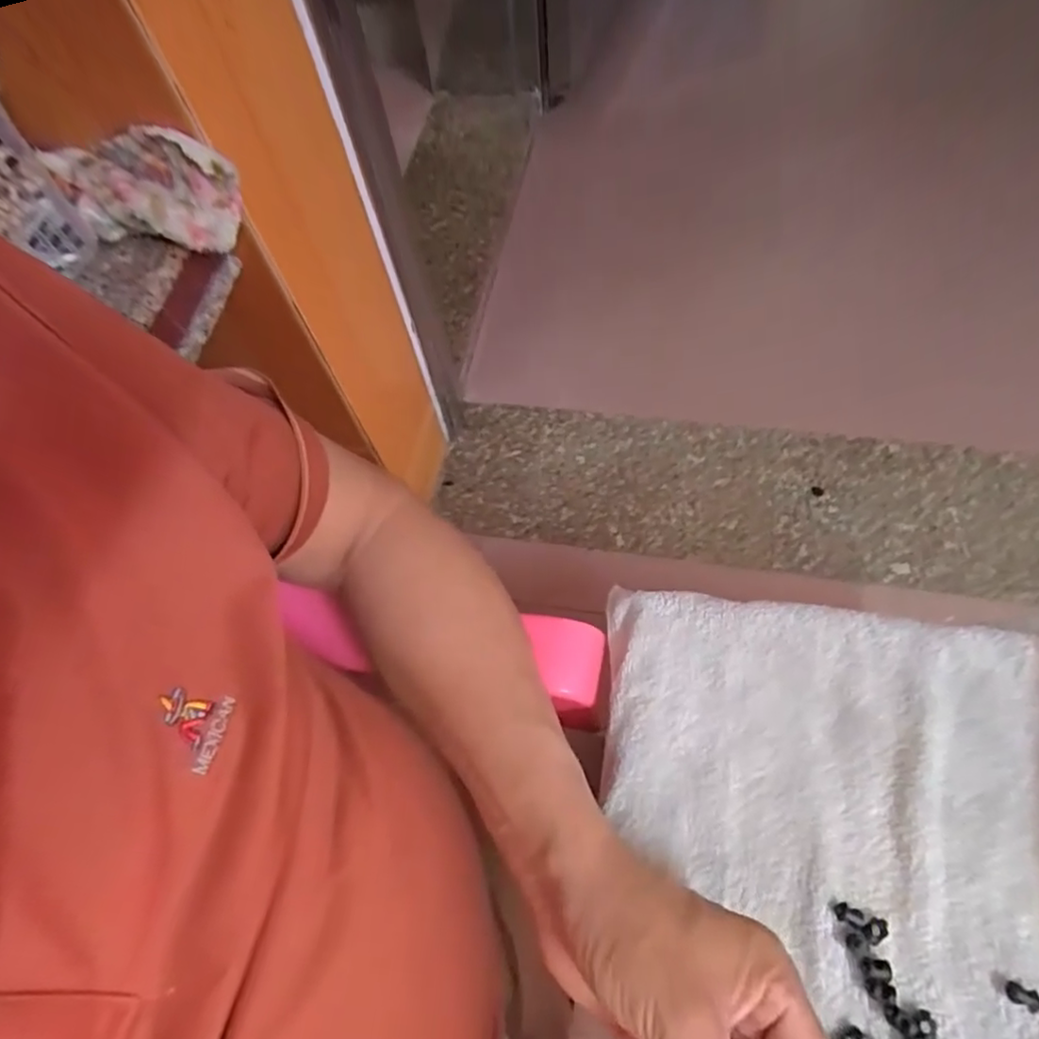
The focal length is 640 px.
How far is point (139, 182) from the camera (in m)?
0.40
